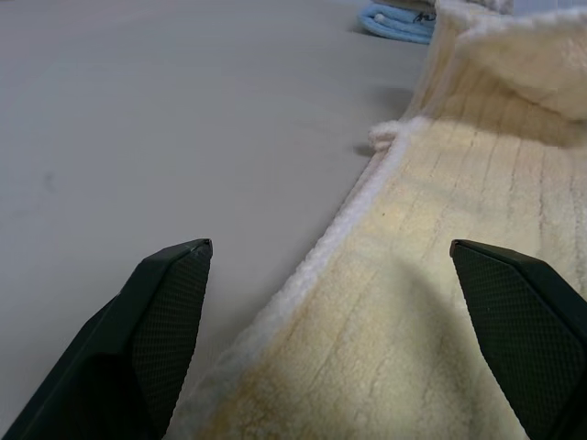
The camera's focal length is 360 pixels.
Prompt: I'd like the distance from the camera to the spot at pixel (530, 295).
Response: around 69 millimeters

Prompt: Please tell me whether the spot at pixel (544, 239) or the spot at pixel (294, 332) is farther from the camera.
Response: the spot at pixel (544, 239)

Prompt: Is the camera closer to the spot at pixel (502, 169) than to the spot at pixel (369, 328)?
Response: no

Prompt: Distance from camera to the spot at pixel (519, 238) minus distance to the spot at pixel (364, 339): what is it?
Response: around 39 millimeters

